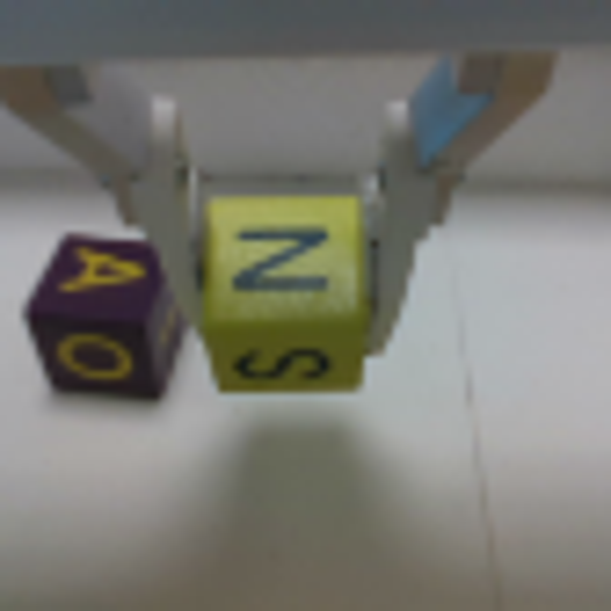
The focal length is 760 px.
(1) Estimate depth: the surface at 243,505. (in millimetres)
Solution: about 213 millimetres
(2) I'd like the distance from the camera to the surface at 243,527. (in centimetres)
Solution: about 20.9 centimetres
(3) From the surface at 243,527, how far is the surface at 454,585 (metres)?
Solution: about 0.057 metres
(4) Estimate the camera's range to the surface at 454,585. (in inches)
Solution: about 7.8 inches
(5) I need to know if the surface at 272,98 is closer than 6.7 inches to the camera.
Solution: nope
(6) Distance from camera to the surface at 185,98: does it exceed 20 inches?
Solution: nope
